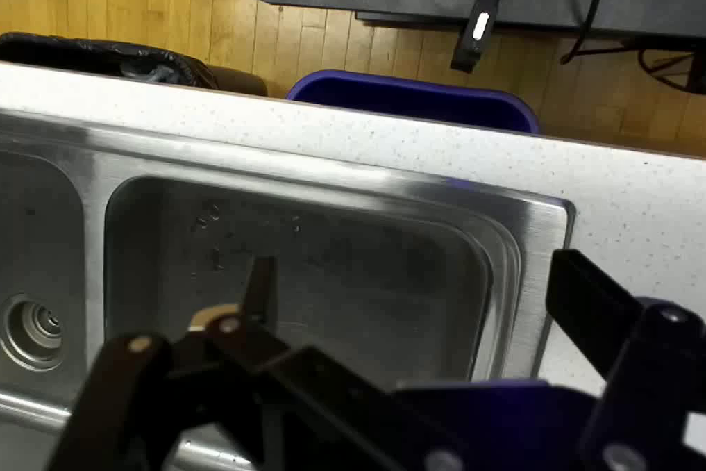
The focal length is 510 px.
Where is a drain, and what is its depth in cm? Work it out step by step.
Position in the image: (30, 334)
Edge pixels: (30, 298), (30, 369)
Size in pixels = 369 - 298 = 71 px
True size ~ 10.1 cm
Distance = focal length * true size / size in pixels = 510 * 10.1 / 71 = 72.5 cm
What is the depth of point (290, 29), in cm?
132.4
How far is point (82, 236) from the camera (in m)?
0.512
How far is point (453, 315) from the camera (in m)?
0.558
